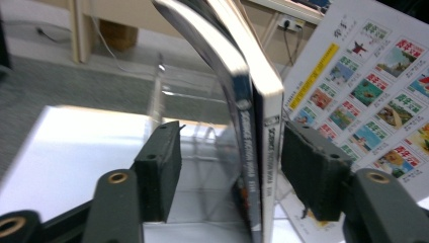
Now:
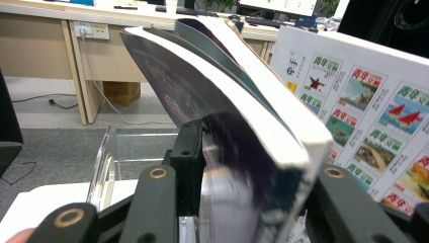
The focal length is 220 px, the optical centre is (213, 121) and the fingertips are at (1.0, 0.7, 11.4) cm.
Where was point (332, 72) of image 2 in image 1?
[378, 39]
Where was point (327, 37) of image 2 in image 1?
[384, 6]
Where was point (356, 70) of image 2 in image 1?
[402, 40]
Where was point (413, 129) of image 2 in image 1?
out of view
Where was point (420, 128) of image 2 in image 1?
out of view
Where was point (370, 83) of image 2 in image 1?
[411, 54]
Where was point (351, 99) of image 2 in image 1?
[388, 66]
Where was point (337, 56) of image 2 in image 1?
[388, 25]
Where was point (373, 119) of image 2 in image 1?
[403, 86]
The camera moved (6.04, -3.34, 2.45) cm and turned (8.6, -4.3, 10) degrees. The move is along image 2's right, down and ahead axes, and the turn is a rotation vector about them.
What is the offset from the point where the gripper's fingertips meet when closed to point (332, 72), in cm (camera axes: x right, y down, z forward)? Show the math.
Same point in image 1: (378, 39)
Lens distortion: small
Corrected for the turn = (378, 39) rotated by (-8.6, 4.3, -10) degrees = (381, 43)
Disparity in x = 381 - 332 = 49 px
Pixels from centre = 381 - 213 = 168 px
Depth = (focal length * move right - pixels from centre * move ahead) / disparity = (220 * 6.04 - 168 * 2.45) / 49 = (1328.8 - 411.6) / 49 = 917.2 / 49 = 18.7 cm
Right of the camera = (x - centre x) * depth / focal length = (332 - 213) * 18.7 / 220 = 10.1 cm
Down from the camera = (y - centre y) * depth / focal length = (72 - 121) * 18.7 / 220 = -4.2 cm
Offset = (right, down, depth) - fingertips = (10.1, -4.2, 18.7) - (1.0, 0.7, 11.4) = (9.1, -4.9, 7.3) cm
Is that point where the fingertips would close? no
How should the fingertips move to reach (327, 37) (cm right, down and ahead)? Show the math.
Same point in image 1: (384, 6)
Lens distortion: small
Corrected for the turn = (384, 6) rotated by (-8.6, 4.3, -10) degrees = (378, 12)
Disparity in x = 378 - 327 = 51 px
Pixels from centre = 378 - 213 = 165 px
Depth = (focal length * move right - pixels from centre * move ahead) / disparity = (220 * 6.04 - 165 * 2.45) / 51 = (1328.8 - 404.25) / 51 = 924.55 / 51 = 18.1 cm
Right of the camera = (x - centre x) * depth / focal length = (327 - 213) * 18.1 / 220 = 9.4 cm
Down from the camera = (y - centre y) * depth / focal length = (37 - 121) * 18.1 / 220 = -6.9 cm
Offset = (right, down, depth) - fingertips = (9.4, -6.9, 18.1) - (1.0, 0.7, 11.4) = (8.4, -7.6, 6.7) cm
Is that point where the fingertips would close? no
